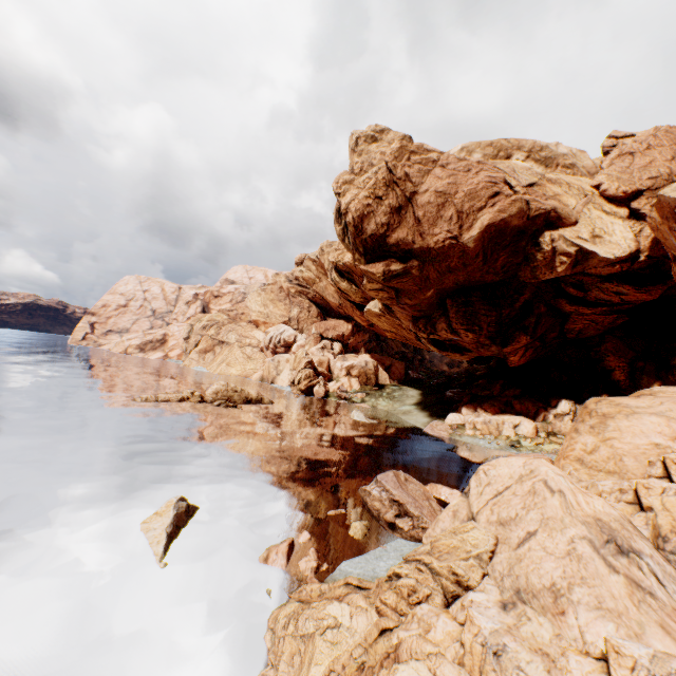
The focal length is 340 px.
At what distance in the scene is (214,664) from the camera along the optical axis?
8.38 m

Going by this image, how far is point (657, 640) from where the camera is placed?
17.9 ft

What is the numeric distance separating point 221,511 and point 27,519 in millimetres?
7231

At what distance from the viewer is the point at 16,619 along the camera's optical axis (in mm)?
8859

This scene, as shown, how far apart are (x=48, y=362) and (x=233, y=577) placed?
210ft

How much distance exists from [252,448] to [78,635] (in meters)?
17.5

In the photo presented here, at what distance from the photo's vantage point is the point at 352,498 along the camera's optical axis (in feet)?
64.2

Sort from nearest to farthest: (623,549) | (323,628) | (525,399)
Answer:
(623,549) → (323,628) → (525,399)

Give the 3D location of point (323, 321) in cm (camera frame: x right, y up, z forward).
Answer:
(-330, 379, 7825)

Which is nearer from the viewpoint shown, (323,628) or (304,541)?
(323,628)

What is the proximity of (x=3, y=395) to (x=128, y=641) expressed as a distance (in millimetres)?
34170

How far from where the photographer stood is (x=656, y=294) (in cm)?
3566

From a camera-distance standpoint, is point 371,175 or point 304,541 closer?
point 304,541

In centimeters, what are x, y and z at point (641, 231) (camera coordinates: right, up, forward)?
(2990, 1045, 3328)

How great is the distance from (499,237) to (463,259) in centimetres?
390

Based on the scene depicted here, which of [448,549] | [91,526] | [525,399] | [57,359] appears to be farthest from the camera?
[57,359]

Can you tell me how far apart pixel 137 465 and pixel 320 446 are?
1427 centimetres

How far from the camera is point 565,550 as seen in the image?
22.2 feet

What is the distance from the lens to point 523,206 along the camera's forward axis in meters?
33.0

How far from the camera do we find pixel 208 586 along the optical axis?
11000 millimetres

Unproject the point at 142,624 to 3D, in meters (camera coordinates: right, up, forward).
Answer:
(-5.35, -7.83, 9.23)

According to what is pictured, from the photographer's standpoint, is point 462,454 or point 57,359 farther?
point 57,359

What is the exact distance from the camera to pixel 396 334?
63.8m
